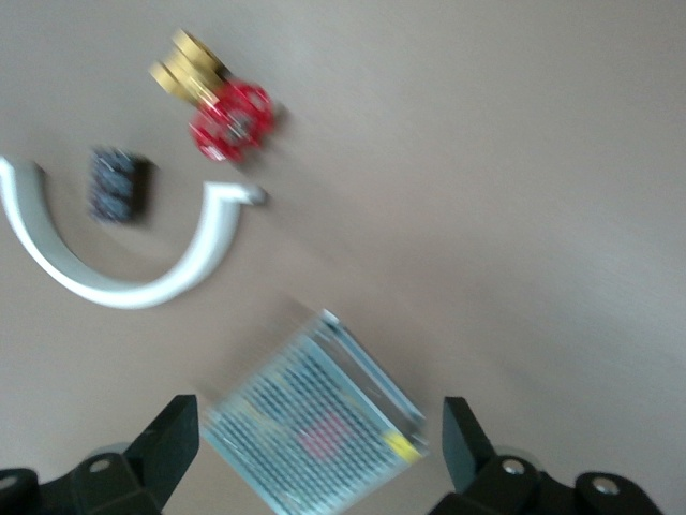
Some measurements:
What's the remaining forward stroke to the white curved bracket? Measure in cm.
13.5 centimeters

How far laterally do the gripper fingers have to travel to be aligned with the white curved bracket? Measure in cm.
left 22.0 centimeters

